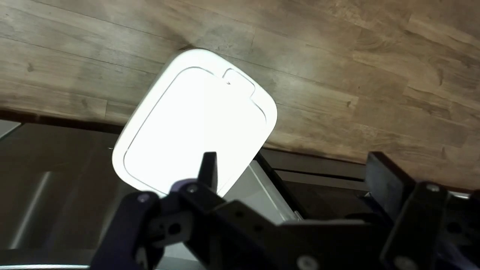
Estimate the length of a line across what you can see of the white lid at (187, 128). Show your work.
Physical size: about 31.4 cm
Opposite edges: (143, 99), (245, 167)
Size in pixels = sqrt((245 - 143)^2 + (167 - 99)^2) = 123 px
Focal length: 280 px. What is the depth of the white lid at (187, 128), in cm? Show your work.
Distance = focal length * physical size / size in pixels = 280 * 31.4 / 123 = 71.5 cm
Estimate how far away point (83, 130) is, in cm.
112.9
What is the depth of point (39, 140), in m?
0.961
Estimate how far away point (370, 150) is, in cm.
160.6
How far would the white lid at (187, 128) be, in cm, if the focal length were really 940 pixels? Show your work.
Distance = focal length * physical size / size in pixels = 940 * 31.4 / 123 = 240.0 cm
